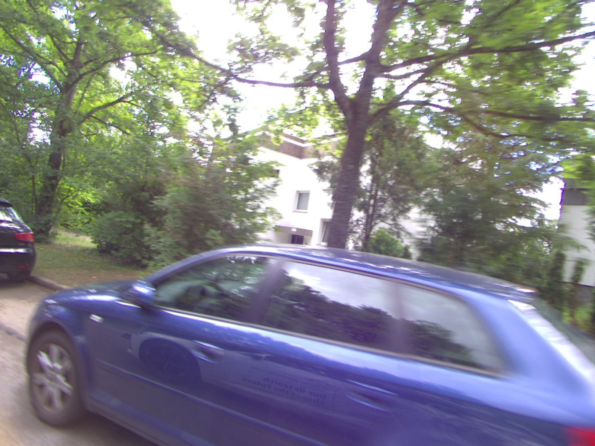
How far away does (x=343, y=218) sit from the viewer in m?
5.81

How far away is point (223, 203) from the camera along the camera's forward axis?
6.22m

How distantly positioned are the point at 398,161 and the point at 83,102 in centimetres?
932

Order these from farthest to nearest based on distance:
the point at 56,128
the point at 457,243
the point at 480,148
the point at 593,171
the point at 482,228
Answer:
the point at 56,128
the point at 593,171
the point at 457,243
the point at 482,228
the point at 480,148

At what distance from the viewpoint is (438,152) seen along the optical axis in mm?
4589

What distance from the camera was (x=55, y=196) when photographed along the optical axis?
10.6 metres

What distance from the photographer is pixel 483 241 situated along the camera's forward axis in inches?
150

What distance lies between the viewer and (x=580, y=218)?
46.7ft

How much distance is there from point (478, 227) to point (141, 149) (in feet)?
23.9

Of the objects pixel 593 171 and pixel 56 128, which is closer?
pixel 593 171

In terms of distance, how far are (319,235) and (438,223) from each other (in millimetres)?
14993

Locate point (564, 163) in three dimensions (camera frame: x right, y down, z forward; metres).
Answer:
(5.23, -1.12, 6.96)

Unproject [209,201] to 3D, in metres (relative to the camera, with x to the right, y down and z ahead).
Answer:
(-1.52, -0.35, 6.45)

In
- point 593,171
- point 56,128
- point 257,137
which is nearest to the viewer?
point 593,171

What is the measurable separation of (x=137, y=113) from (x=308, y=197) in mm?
12495

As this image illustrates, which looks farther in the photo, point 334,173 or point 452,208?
point 334,173

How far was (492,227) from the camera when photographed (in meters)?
3.70

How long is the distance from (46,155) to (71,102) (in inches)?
88.6

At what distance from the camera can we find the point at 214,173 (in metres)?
5.84

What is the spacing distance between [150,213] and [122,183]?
1.00 m

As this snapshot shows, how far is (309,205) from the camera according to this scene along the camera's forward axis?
20106 millimetres

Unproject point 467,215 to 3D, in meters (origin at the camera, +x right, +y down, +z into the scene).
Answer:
(1.84, -0.08, 3.88)
